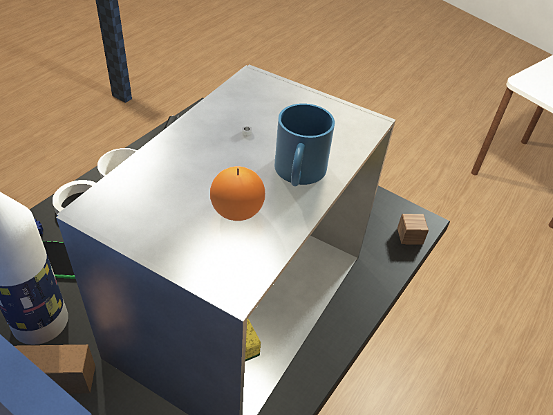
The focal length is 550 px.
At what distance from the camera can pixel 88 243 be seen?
2.081ft

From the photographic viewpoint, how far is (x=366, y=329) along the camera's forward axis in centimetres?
93.5

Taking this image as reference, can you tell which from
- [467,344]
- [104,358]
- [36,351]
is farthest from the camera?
[467,344]

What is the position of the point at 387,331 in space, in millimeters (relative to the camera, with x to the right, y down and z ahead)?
(361, 403, 1787)

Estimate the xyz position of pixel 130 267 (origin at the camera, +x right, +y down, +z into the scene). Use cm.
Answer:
(-16.4, 6.7, 61.5)

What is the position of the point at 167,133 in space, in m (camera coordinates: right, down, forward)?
(-0.151, -0.103, 0.761)

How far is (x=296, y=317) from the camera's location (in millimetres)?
934

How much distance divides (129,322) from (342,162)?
351 mm

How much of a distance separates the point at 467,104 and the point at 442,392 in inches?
62.98

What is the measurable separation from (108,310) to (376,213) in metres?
0.603

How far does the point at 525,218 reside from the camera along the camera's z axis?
2.201 meters

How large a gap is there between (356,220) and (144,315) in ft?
1.449

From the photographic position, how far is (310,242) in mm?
1055

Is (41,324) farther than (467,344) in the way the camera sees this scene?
No

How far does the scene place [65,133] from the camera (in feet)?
7.826

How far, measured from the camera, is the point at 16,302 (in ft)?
2.604

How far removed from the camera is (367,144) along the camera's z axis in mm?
772

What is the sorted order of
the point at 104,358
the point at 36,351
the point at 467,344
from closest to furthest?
the point at 36,351, the point at 104,358, the point at 467,344

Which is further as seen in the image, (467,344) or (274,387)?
(467,344)

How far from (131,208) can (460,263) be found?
1.611 meters

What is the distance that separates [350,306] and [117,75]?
1892 mm

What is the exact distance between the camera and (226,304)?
1.863 feet
